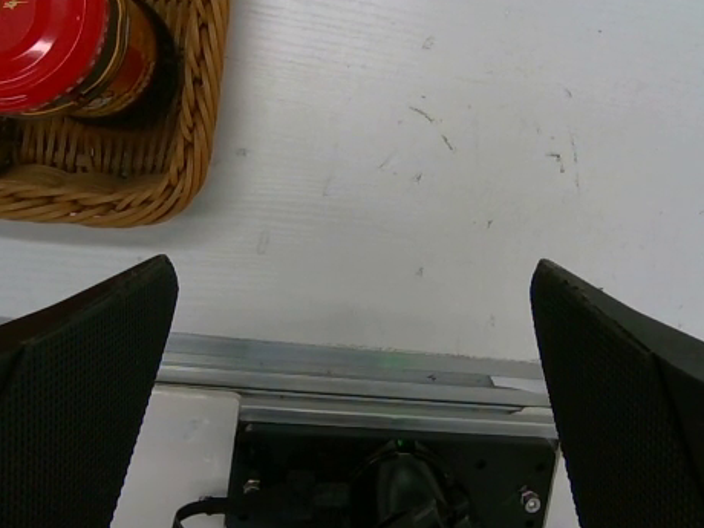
The lateral move that lines the hand up with the red jar at (11, 22) is 10cm left.
The along-axis distance from the fingertips to the red jar at (11, 22) works out to 7cm.
